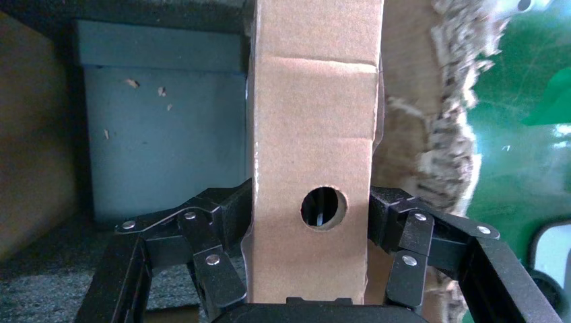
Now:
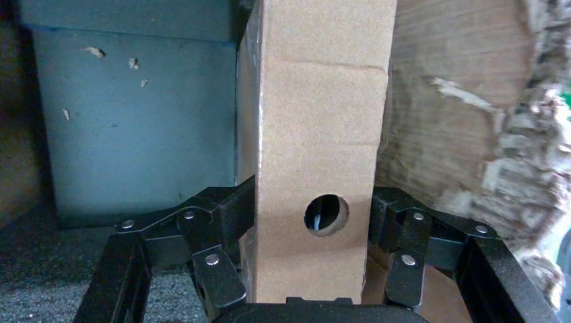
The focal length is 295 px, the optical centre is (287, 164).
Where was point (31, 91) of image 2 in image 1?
[80, 116]
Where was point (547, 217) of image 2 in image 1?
[459, 188]
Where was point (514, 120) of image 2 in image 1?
[436, 123]
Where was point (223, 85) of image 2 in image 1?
[235, 107]
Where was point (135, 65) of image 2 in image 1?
[162, 93]
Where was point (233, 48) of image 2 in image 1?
[244, 77]
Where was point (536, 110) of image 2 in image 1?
[446, 116]
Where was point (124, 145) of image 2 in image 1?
[152, 159]
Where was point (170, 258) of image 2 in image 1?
on the gripper
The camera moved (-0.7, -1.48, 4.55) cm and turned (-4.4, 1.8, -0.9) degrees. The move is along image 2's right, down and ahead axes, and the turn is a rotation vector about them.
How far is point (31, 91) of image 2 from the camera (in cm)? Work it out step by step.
Match in image 1: (80, 116)
Lens distortion: small
Corrected for the turn = (80, 116) rotated by (4.4, -1.8, 0.9) degrees = (63, 88)
Parallax in x = 63 - 31 = 32 px
Pixels from centre = 63 - 287 = -224 px
Depth = (focal length · move right - pixels from centre · move ahead) / parallax = (295 · (-0.7) - (-224) · 4.55) / 32 = (-206.5 - (-1019.2)) / 32 = 812.7 / 32 = 25.4 cm
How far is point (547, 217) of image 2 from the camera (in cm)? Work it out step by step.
Match in image 1: (459, 188)
Lens distortion: small
Corrected for the turn = (459, 188) rotated by (4.4, -1.8, 0.9) degrees = (446, 168)
Parallax in x = 446 - 547 = -101 px
Pixels from centre = 446 - 287 = 159 px
Depth = (focal length · move right - pixels from centre · move ahead) / parallax = (295 · (-0.7) - 159 · 4.55) / (-101) = (-206.5 - 723.45) / (-101) = -929.95 / (-101) = 9.2 cm
